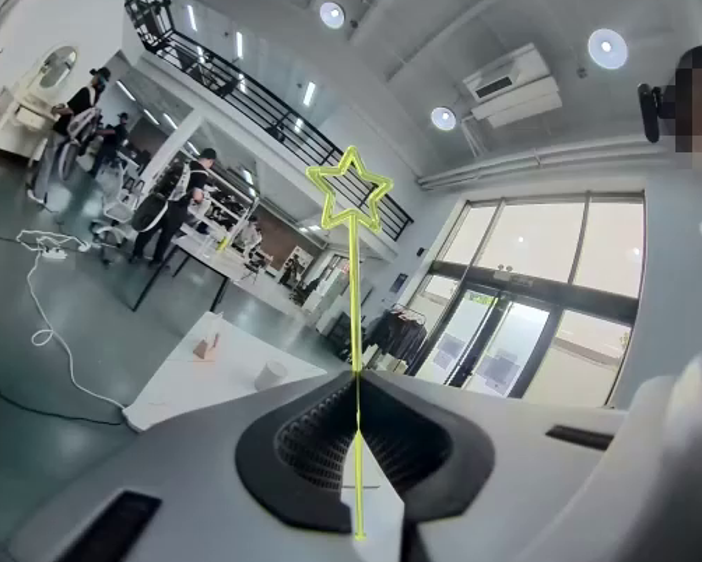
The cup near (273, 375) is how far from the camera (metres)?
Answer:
0.637 m, roughly.
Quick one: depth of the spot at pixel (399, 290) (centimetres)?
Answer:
Depth: 418.7 cm.
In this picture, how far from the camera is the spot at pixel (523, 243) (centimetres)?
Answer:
Roughly 291.2 cm.
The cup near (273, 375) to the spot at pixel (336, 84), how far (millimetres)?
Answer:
Somewhere around 5958 mm.
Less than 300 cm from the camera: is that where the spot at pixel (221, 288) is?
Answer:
Yes.
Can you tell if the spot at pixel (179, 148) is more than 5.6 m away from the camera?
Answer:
No.
